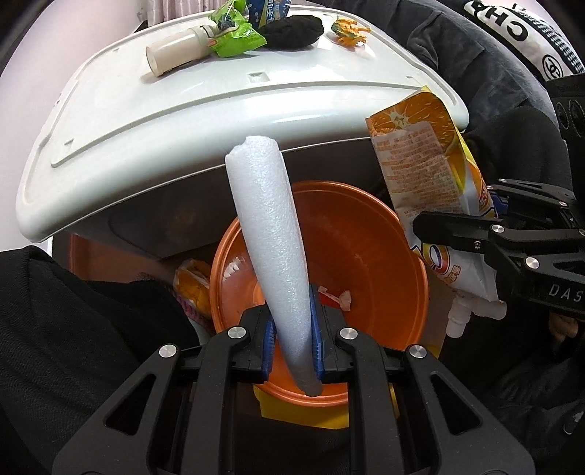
what is distance of the pouch at pixel (431, 171) to the camera
Answer in cm. Roughly is fine. Spell it out. Nine centimetres.
Can you tell me whether the orange bowl at pixel (358, 234) or pixel (462, 164) is closer to the camera? Pixel (462, 164).
How far off is the white foam roll at pixel (272, 234) from whoever took this picture (cm)? Roughly is fine. Spell it out. Seven centimetres.
Looking at this photo, what's the depth of pixel (460, 170) (cm)? Roughly is fine. Spell it out. Eight centimetres.
Depth of pixel (416, 67) from the viewer (cm)? Roughly is fine. Spell it out. Twenty-six centimetres.
So how far away from us is pixel (246, 117) in this picture (cm)? Roughly is fine. Spell it out. Sixteen centimetres.
Could you figure out which of pixel (396, 295) and pixel (269, 322) is farther away? Pixel (396, 295).
Range to pixel (287, 295) (cm)? Roughly is fine. Spell it out. Eight centimetres.
